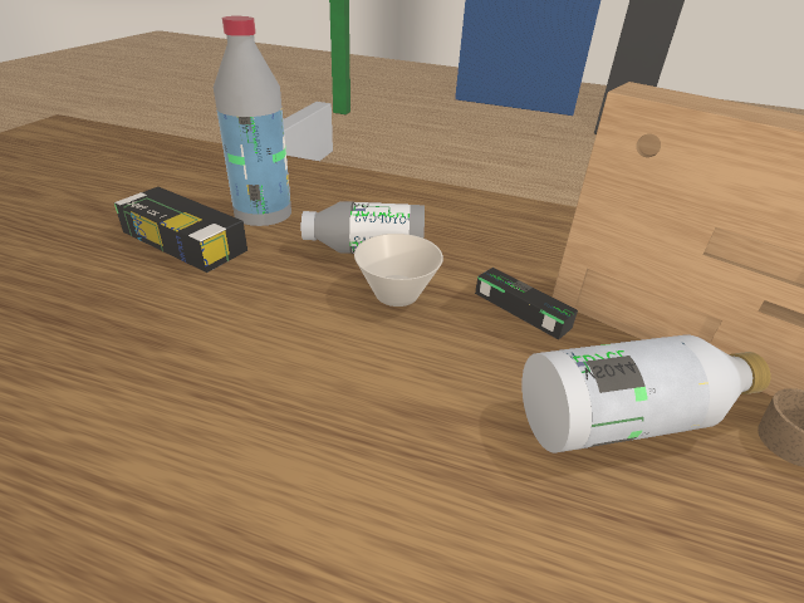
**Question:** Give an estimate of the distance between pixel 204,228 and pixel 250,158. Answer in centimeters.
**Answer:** 9.3

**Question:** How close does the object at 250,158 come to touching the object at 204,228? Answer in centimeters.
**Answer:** 4.0

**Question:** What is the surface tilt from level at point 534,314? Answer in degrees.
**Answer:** 89

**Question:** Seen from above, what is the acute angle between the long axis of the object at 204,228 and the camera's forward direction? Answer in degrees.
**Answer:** 59

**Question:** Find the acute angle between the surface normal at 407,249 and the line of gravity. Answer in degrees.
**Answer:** 65

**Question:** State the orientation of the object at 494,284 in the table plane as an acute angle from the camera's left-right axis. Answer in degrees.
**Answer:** 45

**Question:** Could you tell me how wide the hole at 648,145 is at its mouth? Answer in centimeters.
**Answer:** 1.7

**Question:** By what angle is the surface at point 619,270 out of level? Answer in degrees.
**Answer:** 89

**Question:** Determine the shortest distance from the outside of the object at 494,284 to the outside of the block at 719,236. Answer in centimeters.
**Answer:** 2.4

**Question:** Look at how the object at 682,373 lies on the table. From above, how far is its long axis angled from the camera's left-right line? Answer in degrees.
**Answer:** 13

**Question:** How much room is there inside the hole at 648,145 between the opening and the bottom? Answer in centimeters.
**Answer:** 0.7

